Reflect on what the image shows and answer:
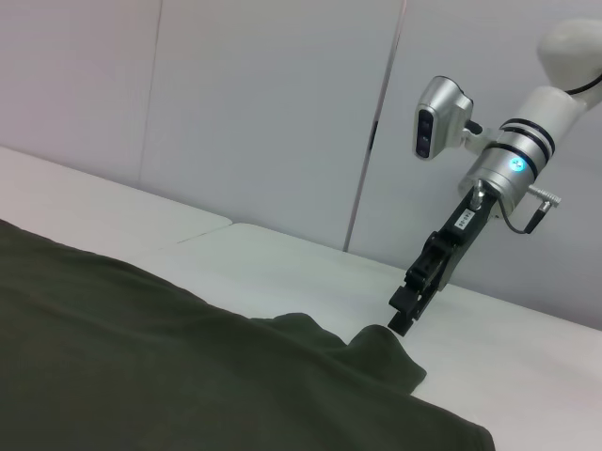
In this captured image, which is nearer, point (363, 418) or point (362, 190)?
point (363, 418)

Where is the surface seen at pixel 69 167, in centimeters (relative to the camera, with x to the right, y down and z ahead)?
(-38.9, -10.5, 99.6)

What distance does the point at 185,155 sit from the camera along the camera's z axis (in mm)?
917

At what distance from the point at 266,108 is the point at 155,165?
21.8 cm

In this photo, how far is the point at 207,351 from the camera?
1.548 feet

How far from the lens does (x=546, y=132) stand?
542 mm

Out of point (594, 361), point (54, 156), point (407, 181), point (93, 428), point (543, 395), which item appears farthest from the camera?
point (54, 156)

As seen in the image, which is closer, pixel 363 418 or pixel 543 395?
pixel 363 418

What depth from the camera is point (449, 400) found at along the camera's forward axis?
486 mm

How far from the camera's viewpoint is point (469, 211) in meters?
0.521

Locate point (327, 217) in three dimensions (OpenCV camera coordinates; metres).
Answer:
(0.050, -0.017, 0.861)

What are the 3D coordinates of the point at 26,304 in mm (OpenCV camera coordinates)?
(-228, 65, 492)

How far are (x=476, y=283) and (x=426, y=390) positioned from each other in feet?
1.153

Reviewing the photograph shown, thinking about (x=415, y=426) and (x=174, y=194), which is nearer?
(x=415, y=426)

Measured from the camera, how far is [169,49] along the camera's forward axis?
2.901 ft

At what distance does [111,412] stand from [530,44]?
0.642 meters

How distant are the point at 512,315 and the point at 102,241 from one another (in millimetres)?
516

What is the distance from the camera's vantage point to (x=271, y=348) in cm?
48.4

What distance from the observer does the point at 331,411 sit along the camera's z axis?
421 mm

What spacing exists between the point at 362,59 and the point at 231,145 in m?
0.237

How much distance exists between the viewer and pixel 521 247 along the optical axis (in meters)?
0.782

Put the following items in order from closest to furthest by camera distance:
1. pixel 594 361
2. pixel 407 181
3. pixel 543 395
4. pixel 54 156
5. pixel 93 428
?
pixel 93 428 < pixel 543 395 < pixel 594 361 < pixel 407 181 < pixel 54 156

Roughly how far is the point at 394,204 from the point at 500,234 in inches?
5.86
